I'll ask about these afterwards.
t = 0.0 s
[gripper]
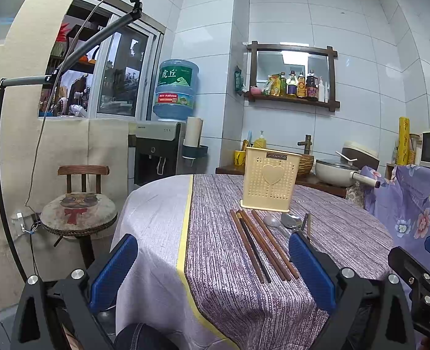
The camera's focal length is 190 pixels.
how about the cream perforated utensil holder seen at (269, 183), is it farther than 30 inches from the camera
nope
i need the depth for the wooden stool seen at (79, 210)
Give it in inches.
21.2
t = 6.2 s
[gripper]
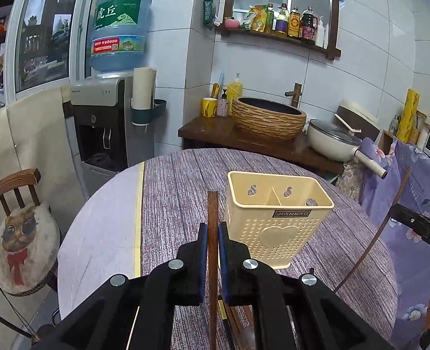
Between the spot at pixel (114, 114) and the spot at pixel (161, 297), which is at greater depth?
spot at pixel (114, 114)
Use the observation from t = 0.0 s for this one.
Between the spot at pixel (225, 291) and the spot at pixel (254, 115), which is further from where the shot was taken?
spot at pixel (254, 115)
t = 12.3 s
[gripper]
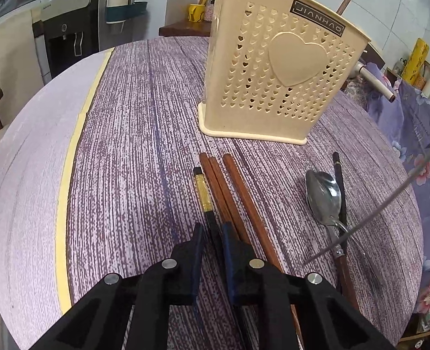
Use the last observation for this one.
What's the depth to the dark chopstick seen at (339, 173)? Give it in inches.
7.5
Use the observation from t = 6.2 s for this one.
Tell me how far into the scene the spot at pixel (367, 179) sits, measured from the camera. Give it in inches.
25.8
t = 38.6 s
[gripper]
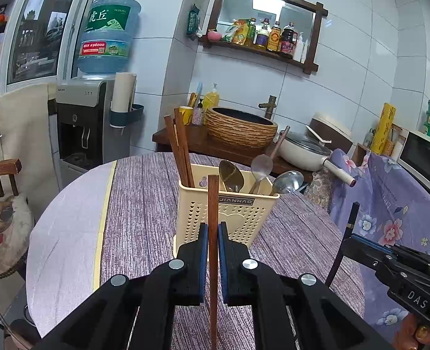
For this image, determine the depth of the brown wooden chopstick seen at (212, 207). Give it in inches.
4.5
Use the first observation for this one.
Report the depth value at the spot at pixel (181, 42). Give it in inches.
47.9
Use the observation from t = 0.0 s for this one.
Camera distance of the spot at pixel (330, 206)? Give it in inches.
21.9
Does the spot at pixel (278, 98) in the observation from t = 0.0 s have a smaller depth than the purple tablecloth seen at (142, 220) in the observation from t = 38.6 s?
nope
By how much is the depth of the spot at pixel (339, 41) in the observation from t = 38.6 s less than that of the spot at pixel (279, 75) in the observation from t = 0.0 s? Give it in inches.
17.3
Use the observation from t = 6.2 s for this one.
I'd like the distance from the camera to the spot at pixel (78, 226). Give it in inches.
12.1
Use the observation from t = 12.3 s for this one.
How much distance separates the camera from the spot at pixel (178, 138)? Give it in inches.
7.1
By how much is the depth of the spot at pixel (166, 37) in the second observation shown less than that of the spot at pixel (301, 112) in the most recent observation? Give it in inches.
17.0
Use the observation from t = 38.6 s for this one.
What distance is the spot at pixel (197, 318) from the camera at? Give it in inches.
8.3
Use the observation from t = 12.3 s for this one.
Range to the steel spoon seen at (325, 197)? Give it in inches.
5.7
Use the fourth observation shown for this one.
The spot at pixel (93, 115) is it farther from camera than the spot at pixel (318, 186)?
nope
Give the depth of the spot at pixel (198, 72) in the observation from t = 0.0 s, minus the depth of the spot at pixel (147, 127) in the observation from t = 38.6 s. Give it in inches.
10.9
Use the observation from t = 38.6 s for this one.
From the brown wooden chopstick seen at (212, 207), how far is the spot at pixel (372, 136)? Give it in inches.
57.2
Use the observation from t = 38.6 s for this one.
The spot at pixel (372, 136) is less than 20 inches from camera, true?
nope
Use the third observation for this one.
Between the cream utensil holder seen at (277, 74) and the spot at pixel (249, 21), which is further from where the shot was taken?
cream utensil holder seen at (277, 74)
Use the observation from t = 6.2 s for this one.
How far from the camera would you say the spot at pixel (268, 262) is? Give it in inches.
11.1
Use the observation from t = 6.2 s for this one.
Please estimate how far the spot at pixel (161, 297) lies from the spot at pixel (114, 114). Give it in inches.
29.2
